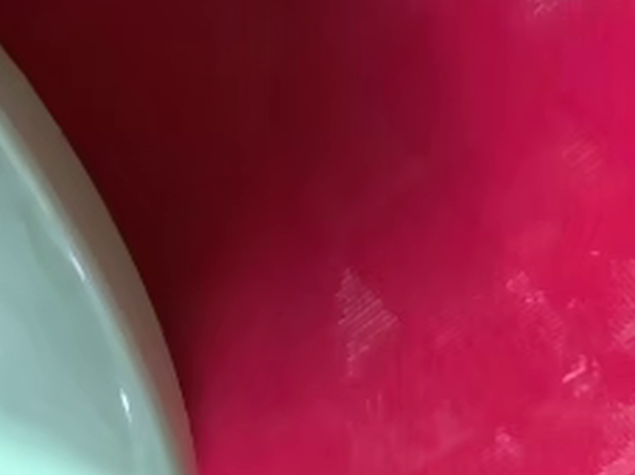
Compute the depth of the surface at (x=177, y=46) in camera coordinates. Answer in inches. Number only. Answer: 3.5
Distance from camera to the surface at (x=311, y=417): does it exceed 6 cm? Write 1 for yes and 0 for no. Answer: 1
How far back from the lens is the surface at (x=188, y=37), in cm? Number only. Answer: 8.9
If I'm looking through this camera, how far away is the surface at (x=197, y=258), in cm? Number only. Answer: 9.8
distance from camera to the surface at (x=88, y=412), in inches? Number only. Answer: 4.2
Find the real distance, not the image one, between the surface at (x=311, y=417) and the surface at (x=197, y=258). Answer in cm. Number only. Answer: 2.3
